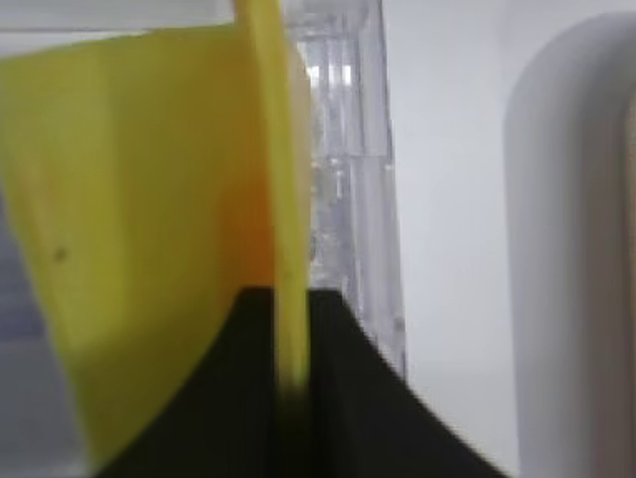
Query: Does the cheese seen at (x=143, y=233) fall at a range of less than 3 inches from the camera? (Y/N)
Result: N.
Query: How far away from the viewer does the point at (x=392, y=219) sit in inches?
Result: 7.6
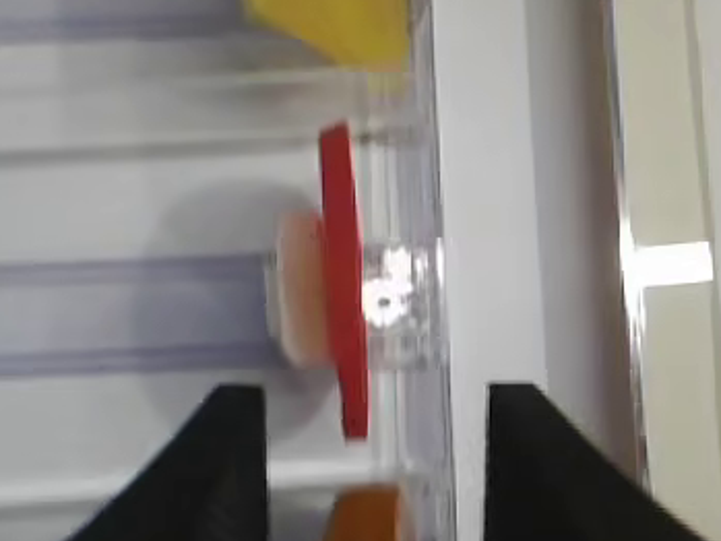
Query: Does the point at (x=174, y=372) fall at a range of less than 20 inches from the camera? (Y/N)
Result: Y.
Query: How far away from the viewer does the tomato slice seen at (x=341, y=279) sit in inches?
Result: 10.4
